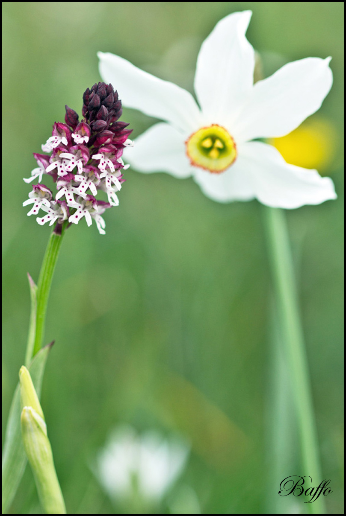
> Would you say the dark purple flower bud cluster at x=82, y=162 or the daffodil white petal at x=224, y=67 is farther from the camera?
daffodil white petal
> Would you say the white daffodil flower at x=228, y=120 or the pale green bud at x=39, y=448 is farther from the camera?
white daffodil flower
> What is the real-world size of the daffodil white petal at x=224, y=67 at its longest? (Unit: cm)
2.6
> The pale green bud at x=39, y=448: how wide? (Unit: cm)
0.5
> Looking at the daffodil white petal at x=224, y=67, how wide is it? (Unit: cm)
1.3
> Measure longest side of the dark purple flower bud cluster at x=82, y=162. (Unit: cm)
2.9
